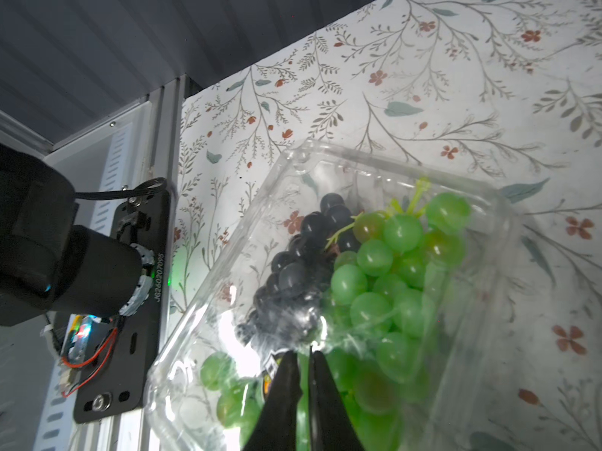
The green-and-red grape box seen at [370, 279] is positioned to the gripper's right.
